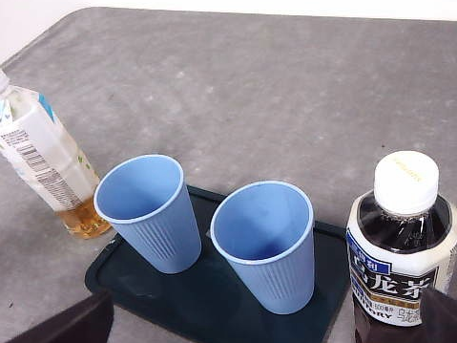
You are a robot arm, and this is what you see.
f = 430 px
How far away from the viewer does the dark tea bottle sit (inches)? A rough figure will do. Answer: 9
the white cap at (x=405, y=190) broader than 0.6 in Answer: yes
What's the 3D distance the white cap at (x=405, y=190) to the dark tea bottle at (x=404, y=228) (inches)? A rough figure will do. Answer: 1
